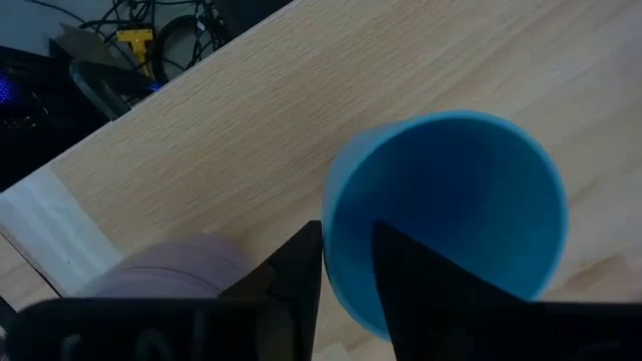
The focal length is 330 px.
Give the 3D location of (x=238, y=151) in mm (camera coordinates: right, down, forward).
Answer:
(-50, -19, 192)

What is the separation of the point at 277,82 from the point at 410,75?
77 millimetres

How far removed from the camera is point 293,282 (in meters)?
0.066

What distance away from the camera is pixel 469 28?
183 mm

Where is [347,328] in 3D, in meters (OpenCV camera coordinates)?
(0.016, 0.096, 0.215)

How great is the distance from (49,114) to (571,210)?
936 millimetres

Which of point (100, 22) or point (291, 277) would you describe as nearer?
point (291, 277)

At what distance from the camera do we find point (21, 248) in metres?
0.197

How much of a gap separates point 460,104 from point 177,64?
1.107 meters

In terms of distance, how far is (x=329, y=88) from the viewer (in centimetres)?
18.7

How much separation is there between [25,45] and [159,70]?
33.1cm

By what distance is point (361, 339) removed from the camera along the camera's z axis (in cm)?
21.7

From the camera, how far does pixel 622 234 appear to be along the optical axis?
0.208 metres

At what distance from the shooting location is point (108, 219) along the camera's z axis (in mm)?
196

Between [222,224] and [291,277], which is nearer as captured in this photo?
[291,277]

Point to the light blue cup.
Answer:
(451, 221)

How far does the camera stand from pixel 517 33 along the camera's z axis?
0.185 m

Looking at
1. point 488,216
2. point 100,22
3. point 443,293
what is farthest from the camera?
point 100,22
